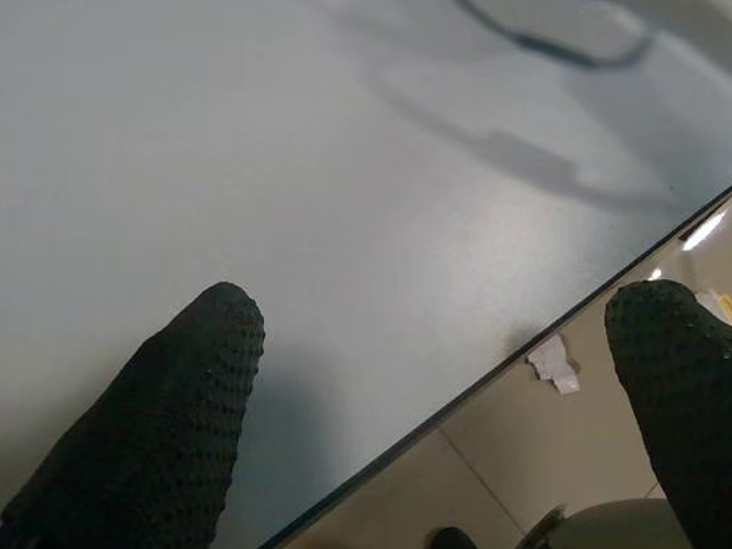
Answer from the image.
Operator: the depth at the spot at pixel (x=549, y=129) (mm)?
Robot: Approximately 178 mm
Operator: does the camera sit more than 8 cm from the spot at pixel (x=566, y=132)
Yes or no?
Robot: Yes
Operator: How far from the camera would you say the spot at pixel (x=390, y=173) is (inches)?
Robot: Approximately 6.2 in
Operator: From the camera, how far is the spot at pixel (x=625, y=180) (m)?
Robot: Approximately 0.168 m
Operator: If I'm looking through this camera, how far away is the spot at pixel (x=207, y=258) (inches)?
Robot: Approximately 5.0 in
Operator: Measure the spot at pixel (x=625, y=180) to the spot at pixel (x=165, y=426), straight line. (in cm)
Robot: Approximately 15.7 cm
